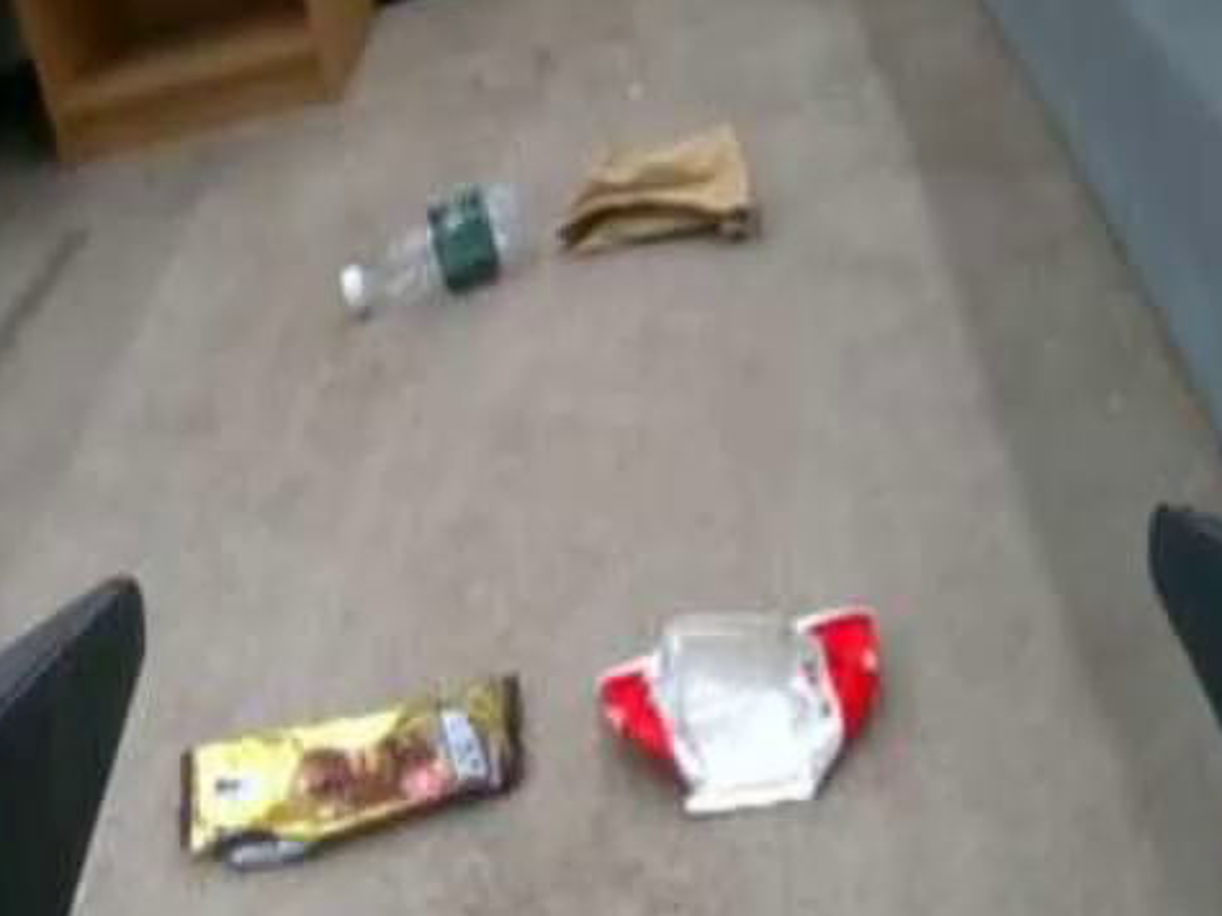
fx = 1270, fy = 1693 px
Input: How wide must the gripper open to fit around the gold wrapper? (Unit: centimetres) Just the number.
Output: 6.5
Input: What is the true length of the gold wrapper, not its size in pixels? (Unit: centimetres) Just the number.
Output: 20.5
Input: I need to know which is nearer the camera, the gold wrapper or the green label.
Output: gold wrapper
